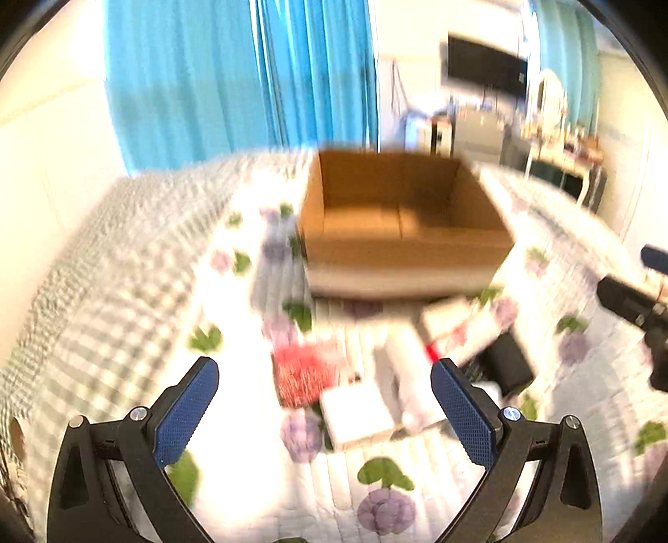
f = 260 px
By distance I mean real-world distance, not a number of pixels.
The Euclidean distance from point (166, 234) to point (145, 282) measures 8.8 cm.
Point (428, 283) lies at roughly 24.4 cm from the camera.
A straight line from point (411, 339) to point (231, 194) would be 37.2 cm long.
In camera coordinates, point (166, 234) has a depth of 26.6 cm.
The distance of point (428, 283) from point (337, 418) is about 15.4 cm.
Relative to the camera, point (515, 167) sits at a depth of 150.4 cm.
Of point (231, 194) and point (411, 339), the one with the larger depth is point (231, 194).
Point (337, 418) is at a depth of 18.3 cm.
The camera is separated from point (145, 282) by 20.4 cm.
